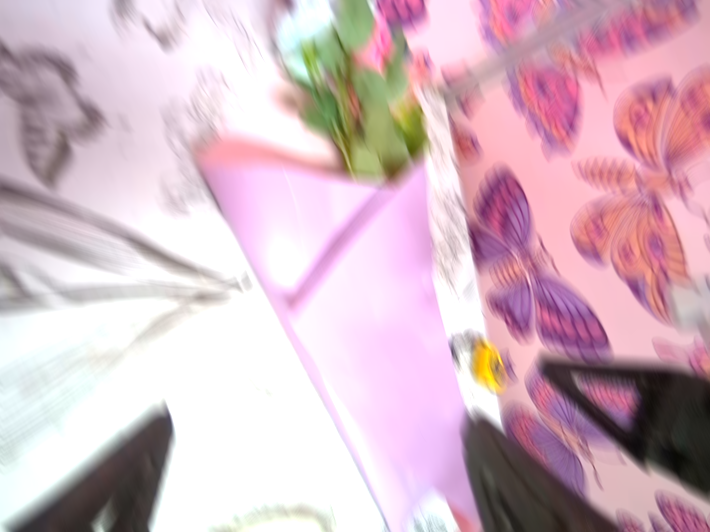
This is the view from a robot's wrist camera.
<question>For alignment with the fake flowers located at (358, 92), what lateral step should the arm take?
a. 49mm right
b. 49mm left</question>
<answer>a</answer>
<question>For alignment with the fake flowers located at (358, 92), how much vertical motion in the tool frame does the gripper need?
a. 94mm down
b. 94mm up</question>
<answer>b</answer>
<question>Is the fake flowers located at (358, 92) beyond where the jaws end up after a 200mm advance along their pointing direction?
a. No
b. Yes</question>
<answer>b</answer>
